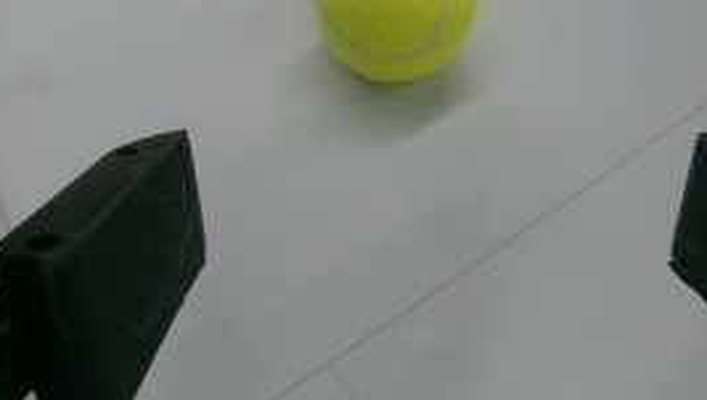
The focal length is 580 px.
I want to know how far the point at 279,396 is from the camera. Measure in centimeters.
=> Close to 18.1 cm.
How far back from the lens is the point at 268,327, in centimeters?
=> I'd say 19.3 cm.
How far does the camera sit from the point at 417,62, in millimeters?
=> 222 mm or so.
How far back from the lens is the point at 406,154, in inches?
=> 9.1 in.
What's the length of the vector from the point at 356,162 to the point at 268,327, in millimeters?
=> Straight line: 74 mm.
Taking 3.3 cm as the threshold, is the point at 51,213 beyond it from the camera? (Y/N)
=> Y
